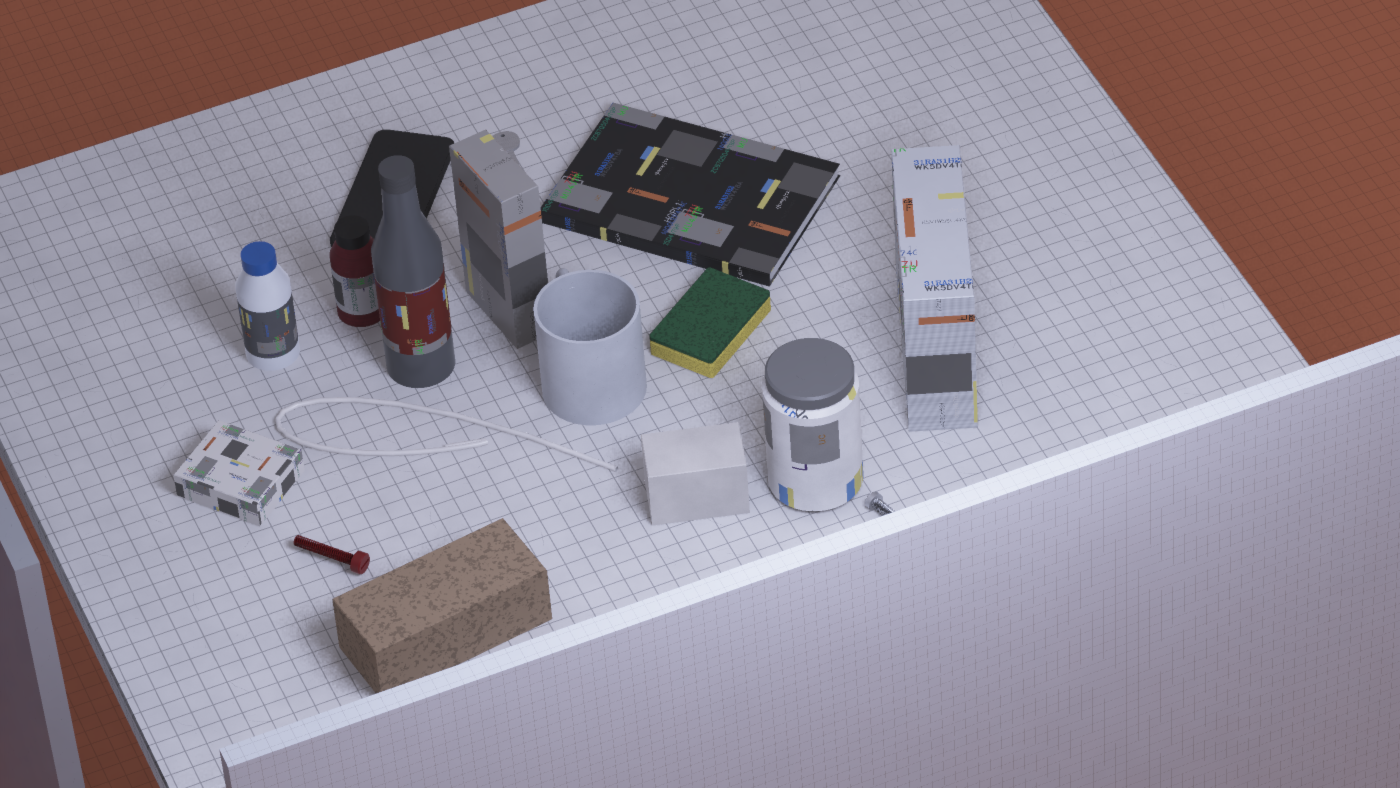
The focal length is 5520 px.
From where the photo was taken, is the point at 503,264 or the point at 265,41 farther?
the point at 265,41

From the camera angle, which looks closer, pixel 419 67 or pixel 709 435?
pixel 709 435

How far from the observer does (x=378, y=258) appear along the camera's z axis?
4.670 metres

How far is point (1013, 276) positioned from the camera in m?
4.819

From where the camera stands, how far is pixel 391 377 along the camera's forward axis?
4.770 meters

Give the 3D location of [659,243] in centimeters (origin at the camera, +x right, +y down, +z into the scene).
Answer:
(-3.6, -13.2, 485.2)

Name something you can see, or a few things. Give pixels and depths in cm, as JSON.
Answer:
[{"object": "bolt", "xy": [345, 557], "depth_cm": 460.4}, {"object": "key", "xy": [508, 142], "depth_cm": 497.4}]

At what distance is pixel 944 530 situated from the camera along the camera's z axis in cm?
418.3

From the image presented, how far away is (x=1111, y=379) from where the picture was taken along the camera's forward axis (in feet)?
15.492

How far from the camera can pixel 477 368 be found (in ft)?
15.663

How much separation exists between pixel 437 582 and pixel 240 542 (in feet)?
0.711

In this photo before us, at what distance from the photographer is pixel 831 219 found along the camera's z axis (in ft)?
16.021

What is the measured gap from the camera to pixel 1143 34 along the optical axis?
6.179 meters

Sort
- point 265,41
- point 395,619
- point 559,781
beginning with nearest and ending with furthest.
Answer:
point 559,781
point 395,619
point 265,41

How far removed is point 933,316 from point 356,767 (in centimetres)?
75.9

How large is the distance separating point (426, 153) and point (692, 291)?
320 mm

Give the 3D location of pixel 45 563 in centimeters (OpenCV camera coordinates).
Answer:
(-67.5, 17.5, 569.0)

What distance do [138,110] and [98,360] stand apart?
1.408 m
